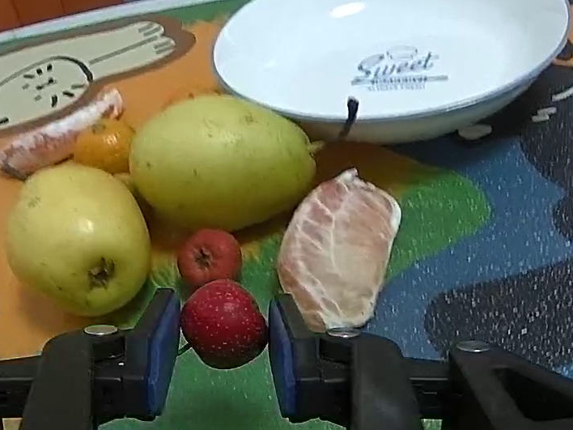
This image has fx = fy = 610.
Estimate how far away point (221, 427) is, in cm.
19.6
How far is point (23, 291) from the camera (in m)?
0.284
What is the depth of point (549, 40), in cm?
27.0
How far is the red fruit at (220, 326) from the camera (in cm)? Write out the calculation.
Physical size ≈ 1.6 cm
Opposite edges: (193, 348), (254, 301)
Size in the image = √((254 - 193)² + (348 - 301)²) = 77 px
Depth = focal length · physical size / size in the image = 610 · 1.6 / 77 = 12.7 cm
